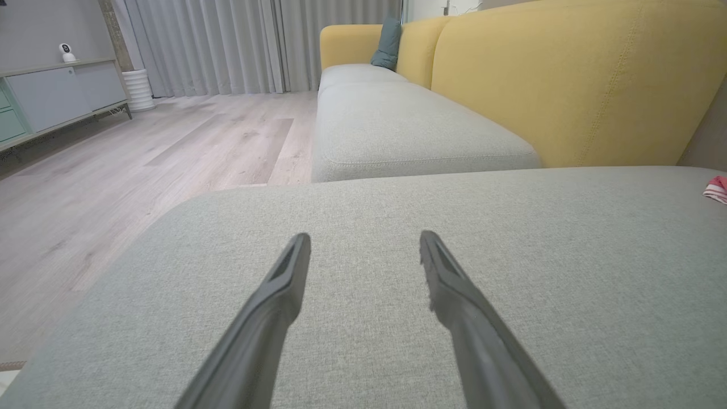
sensor-to-surface at (412, 291) distance (millimetres) = 245
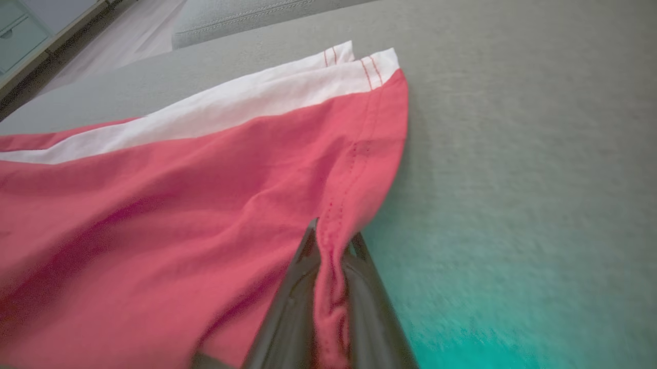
sensor-to-surface at (456, 296) distance (millimetres) = 82
